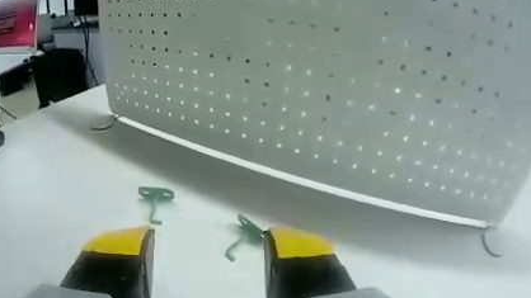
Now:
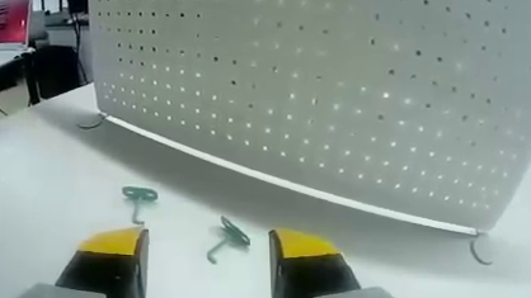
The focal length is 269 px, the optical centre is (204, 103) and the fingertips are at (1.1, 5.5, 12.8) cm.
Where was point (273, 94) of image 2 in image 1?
[286, 92]
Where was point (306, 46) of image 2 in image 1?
[318, 44]
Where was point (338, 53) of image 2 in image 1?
[349, 51]
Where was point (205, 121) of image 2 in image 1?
[219, 120]
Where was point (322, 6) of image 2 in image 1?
[332, 5]
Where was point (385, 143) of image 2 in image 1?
[397, 138]
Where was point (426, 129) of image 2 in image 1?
[436, 124]
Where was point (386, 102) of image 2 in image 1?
[398, 97]
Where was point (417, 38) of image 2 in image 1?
[426, 34]
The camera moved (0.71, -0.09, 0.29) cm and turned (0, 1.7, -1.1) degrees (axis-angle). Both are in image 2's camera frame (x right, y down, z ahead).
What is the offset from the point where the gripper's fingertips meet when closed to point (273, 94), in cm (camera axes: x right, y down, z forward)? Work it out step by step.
Match in image 1: (286, 92)
Lens distortion: small
Without the rotation = (286, 92) rotated by (0, -1.7, 1.1) degrees = (278, 94)
Disparity in x = 278 − 273 = 5 px, too small to triangulate
Estimated depth ≈ 30.4 cm
Right of the camera ≈ 8.0 cm
Down from the camera ≈ -1.1 cm
Offset = (right, down, depth) − fingertips = (8.0, -1.1, 30.4) − (1.1, 5.5, 12.8) = (6.9, -6.6, 17.6) cm
Would the fingertips close on that exact spot? no
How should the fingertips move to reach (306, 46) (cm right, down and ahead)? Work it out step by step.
Match in image 1: (318, 44)
Lens distortion: too large to triangulate
Estimated depth ≈ 26.5 cm
Right of the camera ≈ 10.8 cm
Down from the camera ≈ -6.1 cm
Offset = (right, down, depth) − fingertips = (10.8, -6.1, 26.5) − (1.1, 5.5, 12.8) = (9.7, -11.6, 13.7) cm
Would the fingertips close on that exact spot? no
